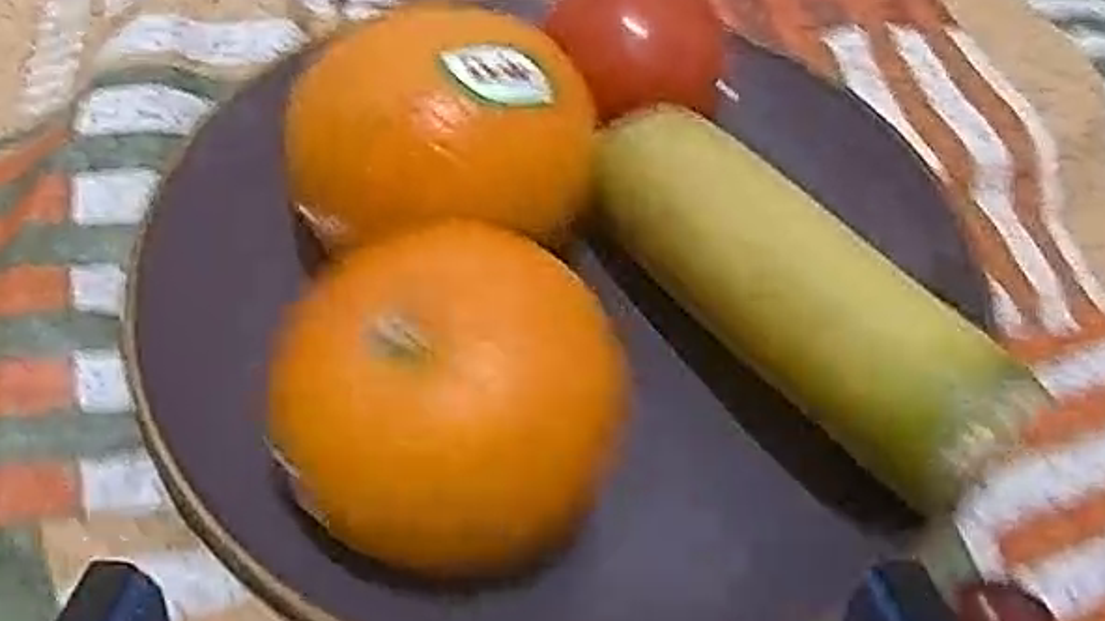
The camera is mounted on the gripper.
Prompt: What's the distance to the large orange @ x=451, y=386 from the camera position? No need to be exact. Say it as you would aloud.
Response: Seven inches

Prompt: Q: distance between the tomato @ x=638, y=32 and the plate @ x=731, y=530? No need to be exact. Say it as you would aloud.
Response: Five inches

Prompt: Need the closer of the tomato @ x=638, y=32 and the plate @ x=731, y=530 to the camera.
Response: The plate

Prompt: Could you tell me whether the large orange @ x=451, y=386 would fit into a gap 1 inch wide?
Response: No

